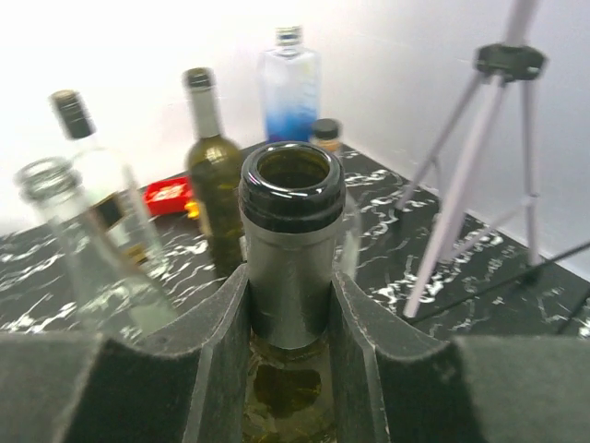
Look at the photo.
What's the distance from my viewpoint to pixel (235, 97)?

Roughly 81.8 cm.

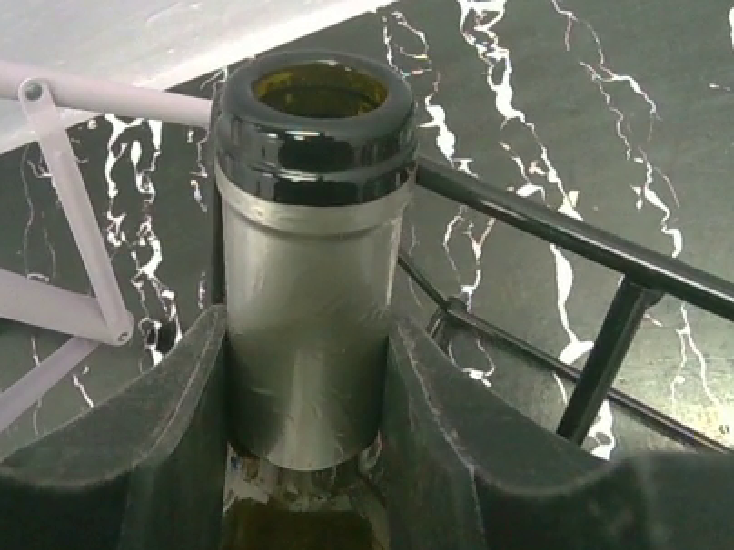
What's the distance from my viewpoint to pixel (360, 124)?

Roughly 8.9 cm.

